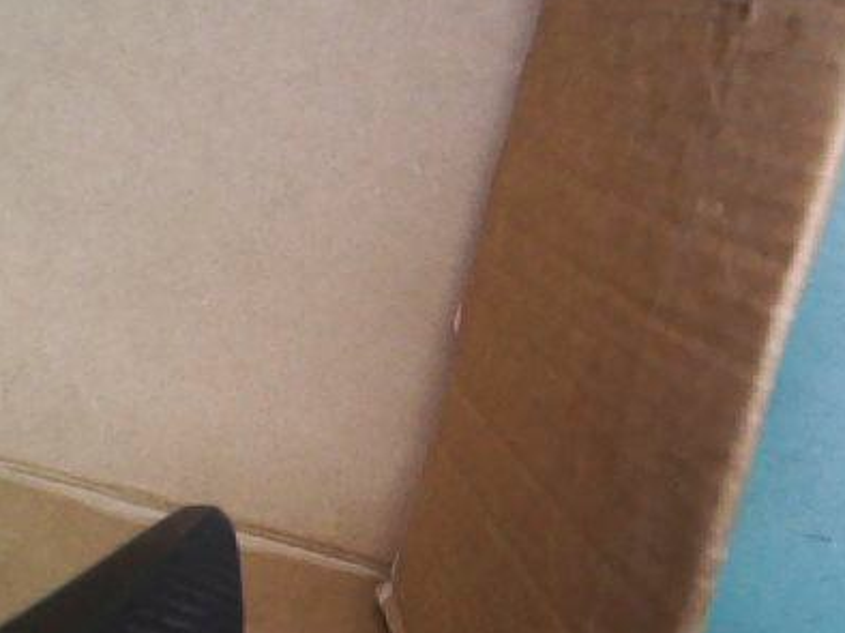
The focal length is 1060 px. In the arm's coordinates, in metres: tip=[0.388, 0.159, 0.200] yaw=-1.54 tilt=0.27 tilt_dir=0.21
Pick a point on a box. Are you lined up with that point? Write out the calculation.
Box: pixel (204, 99)
Where the gripper would land: (607, 406)
Offset right in the image: about -0.088 m
Offset up in the image: about 0.065 m
Image right, in the arm's axes = (cos(yaw), sin(yaw)) = (cos(-1.54), sin(-1.54)) = (0.031, -1.000)
Image up, in the arm's axes = (-sin(yaw), cos(yaw)) = (1.000, 0.031)
Move = offset right * image right + offset up * image up = -0.088 * (0.031, -1.000) + 0.065 * (1.000, 0.031) = (0.062, 0.090) m
Goal = tip + move = (0.388, 0.159) + (0.062, 0.090) = (0.450, 0.249) m
Distance to move = sqrt(0.062^2 + 0.090^2) = 0.109 m
Lined up (within 0.02 m)? 0.109 >= 0.02, so no
